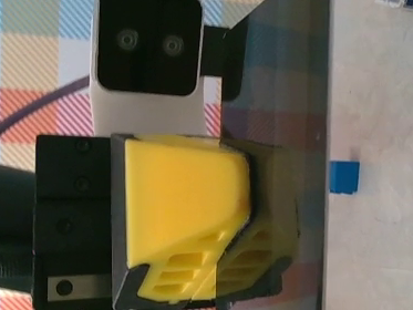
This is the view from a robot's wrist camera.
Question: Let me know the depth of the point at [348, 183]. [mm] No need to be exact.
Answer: Looks like 551 millimeters.

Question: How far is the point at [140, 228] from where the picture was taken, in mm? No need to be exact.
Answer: Somewhere near 109 millimeters.

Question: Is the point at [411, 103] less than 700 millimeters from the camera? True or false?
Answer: True.

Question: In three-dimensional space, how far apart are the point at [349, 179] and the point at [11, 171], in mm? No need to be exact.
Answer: The distance is about 425 millimeters.

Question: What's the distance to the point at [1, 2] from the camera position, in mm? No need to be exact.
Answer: About 719 millimeters from the camera.

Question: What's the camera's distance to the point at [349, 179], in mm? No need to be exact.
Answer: Roughly 551 millimeters.

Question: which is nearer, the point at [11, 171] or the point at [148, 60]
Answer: The closer one is the point at [148, 60].

